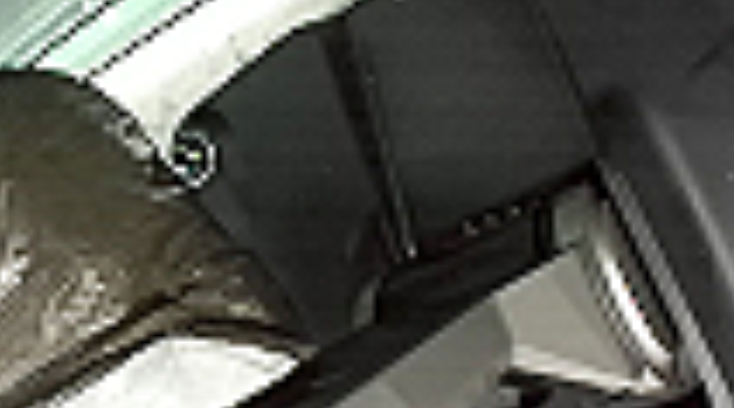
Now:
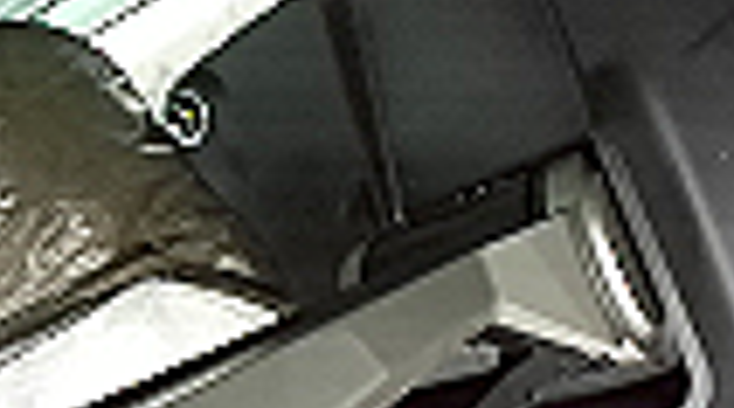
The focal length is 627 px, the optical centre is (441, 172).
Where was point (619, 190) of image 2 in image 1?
[626, 214]
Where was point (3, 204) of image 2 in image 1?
[16, 265]
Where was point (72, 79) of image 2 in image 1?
[78, 128]
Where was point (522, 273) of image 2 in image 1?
[536, 313]
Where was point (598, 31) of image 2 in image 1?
[599, 58]
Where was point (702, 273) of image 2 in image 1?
[717, 297]
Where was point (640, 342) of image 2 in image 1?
[657, 369]
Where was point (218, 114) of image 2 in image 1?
[224, 154]
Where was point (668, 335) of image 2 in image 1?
[684, 357]
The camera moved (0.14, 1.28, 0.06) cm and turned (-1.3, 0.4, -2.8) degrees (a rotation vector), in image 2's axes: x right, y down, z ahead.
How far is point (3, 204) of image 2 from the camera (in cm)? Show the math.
In image 1: (16, 265)
Lens distortion: small
With the camera's turn undone = (16, 265) rotated by (1.3, -0.4, 2.8) degrees = (7, 230)
Shift in y = 230 − 204 = 26 px
Pixels from centre = 230 − 172 = 58 px
Depth = (focal length × move down − pixels from centre × move ahead) ÷ shift = (627 × 1.28 − 58 × 0.06) ÷ 26 = (802.56 − 3.48) ÷ 26 = 799.08 ÷ 26 = 30.7 cm
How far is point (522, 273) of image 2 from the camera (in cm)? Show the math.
In image 1: (536, 313)
Lens distortion: small
With the camera's turn undone = (536, 313) rotated by (1.3, -0.4, 2.8) degrees = (524, 302)
Shift in y = 302 − 273 = 29 px
Pixels from centre = 302 − 172 = 130 px
Depth = (focal length × move down − pixels from centre × move ahead) ÷ shift = (627 × 1.28 − 130 × 0.06) ÷ 29 = (802.56 − 7.8) ÷ 29 = 794.76 ÷ 29 = 27.4 cm
